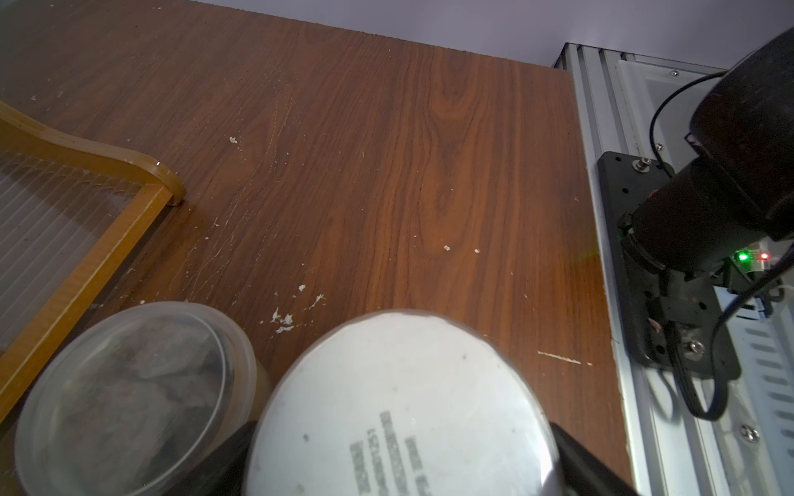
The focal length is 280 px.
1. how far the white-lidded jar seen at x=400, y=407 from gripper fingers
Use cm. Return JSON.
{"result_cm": 2.4}
